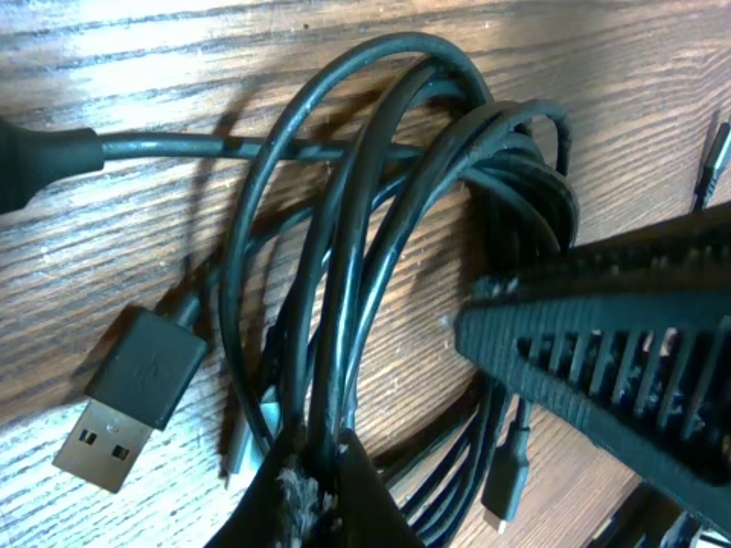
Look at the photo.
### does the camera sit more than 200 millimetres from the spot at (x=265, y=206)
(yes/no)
No

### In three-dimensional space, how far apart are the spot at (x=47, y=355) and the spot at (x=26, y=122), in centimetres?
4.0 centimetres

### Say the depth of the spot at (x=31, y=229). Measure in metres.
0.076 metres

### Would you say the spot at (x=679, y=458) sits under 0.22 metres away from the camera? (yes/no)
Yes

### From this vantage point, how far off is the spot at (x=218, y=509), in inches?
4.7 inches

